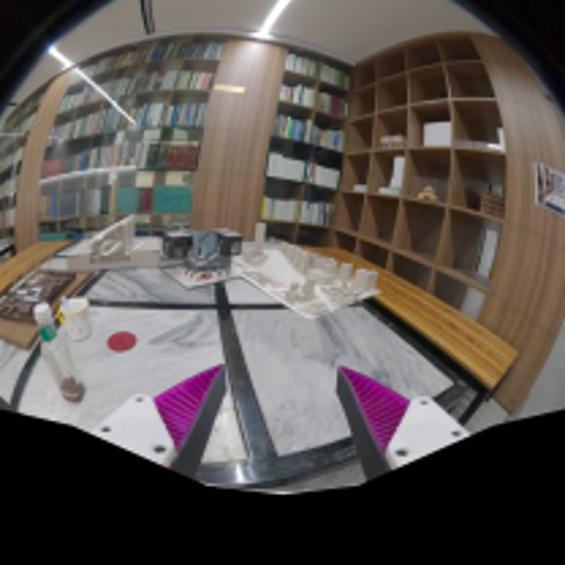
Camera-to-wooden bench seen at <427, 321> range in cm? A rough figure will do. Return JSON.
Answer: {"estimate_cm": 108}
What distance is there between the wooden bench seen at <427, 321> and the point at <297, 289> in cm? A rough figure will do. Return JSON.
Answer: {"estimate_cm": 75}
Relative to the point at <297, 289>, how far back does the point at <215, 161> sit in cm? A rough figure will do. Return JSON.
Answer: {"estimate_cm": 121}
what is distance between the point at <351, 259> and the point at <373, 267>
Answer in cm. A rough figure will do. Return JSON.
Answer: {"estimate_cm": 28}
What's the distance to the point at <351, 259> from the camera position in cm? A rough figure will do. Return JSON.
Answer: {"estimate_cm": 231}
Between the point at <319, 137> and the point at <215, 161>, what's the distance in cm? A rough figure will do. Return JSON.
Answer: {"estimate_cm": 127}
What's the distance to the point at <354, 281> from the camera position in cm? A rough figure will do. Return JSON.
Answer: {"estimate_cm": 117}
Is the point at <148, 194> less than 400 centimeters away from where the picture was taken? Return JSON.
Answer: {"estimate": true}
